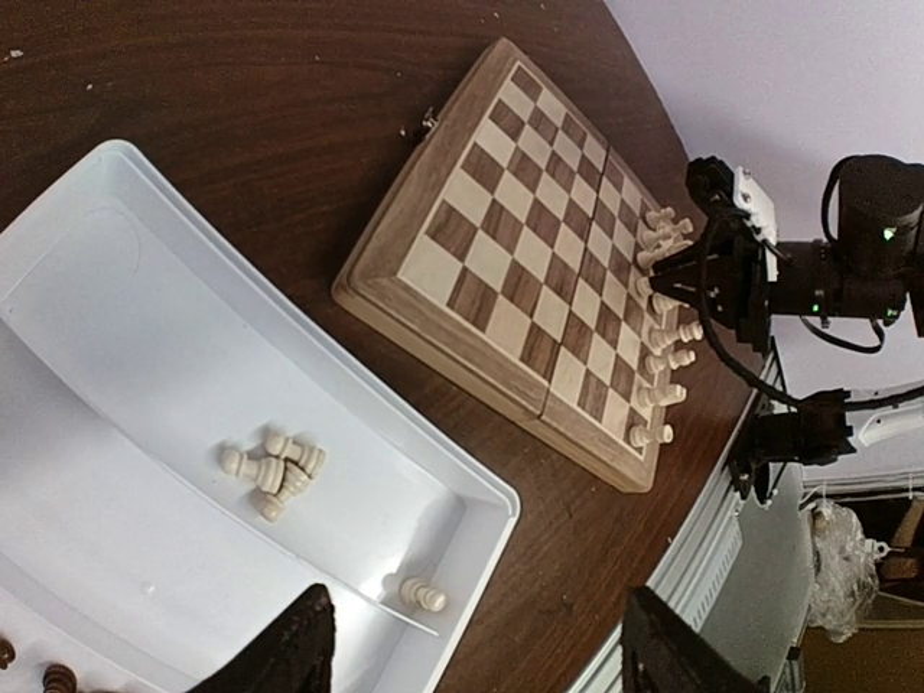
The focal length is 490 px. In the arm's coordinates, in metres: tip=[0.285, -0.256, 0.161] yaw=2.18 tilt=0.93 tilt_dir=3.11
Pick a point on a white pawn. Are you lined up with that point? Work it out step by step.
White pawn: pixel (267, 469)
Spot straight below the gripper: (282, 540)
Error right in the image ≈ -0.011 m
Error up in the image ≈ 0.033 m
Image right, in the arm's axes = (cos(yaw), sin(yaw)) = (cos(2.18), sin(2.18)) = (-0.572, 0.820)
Image up, in the arm's axes = (-sin(yaw), cos(yaw)) = (-0.820, -0.572)
Move = error right × image right + error up × image up = -0.011 × (-0.572, 0.820) + 0.033 × (-0.820, -0.572) = (-0.021, -0.028) m
Target = tip + move = (0.285, -0.256) + (-0.021, -0.028) = (0.264, -0.284) m
Distance to move = √((-0.021)² + (-0.028)²) = 0.035 m
Lined up (within 0.02 m)? 0.035 ≥ 0.02, so no
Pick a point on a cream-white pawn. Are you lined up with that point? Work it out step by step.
Cream-white pawn: pixel (419, 592)
Spot straight below the gripper: (282, 540)
Error right in the image ≈ 0.070 m
Error up in the image ≈ -0.027 m
Image right, in the arm's axes = (cos(yaw), sin(yaw)) = (cos(2.18), sin(2.18)) = (-0.572, 0.820)
Image up, in the arm's axes = (-sin(yaw), cos(yaw)) = (-0.820, -0.572)
Move = error right × image right + error up × image up = 0.070 × (-0.572, 0.820) + (-0.027) × (-0.820, -0.572) = (-0.018, 0.073) m
Target = tip + move = (0.285, -0.256) + (-0.018, 0.073) = (0.267, -0.183) m
Distance to move = √((-0.018)² + 0.073²) = 0.075 m
Lined up (within 0.02 m)? 0.075 ≥ 0.02, so no
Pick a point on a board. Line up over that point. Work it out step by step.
Board: pixel (493, 263)
Spot straight below the gripper: (282, 540)
Error right in the image ≈ 0.108 m
Error up in the image ≈ 0.164 m
Image right, in the arm's axes = (cos(yaw), sin(yaw)) = (cos(2.18), sin(2.18)) = (-0.572, 0.820)
Image up, in the arm's axes = (-sin(yaw), cos(yaw)) = (-0.820, -0.572)
Move = error right × image right + error up × image up = 0.108 × (-0.572, 0.820) + 0.164 × (-0.820, -0.572) = (-0.196, -0.005) m
Target = tip + move = (0.285, -0.256) + (-0.196, -0.005) = (0.089, -0.261) m
Distance to move = √((-0.196)² + (-0.005)²) = 0.196 m
Lined up already (within 0.02 m)? 0.196 ≥ 0.02, so no
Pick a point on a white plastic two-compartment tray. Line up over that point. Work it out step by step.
White plastic two-compartment tray: pixel (152, 352)
Spot straight below the gripper: (282, 540)
Error right in the image ≈ -0.070 m
Error up in the image ≈ 0.078 m
Image right, in the arm's axes = (cos(yaw), sin(yaw)) = (cos(2.18), sin(2.18)) = (-0.572, 0.820)
Image up, in the arm's axes = (-sin(yaw), cos(yaw)) = (-0.820, -0.572)
Move = error right × image right + error up × image up = -0.070 × (-0.572, 0.820) + 0.078 × (-0.820, -0.572) = (-0.024, -0.102) m
Target = tip + move = (0.285, -0.256) + (-0.024, -0.102) = (0.261, -0.358) m
Distance to move = √((-0.024)² + (-0.102)²) = 0.105 m
Lined up already (within 0.02 m)? 0.105 ≥ 0.02, so no
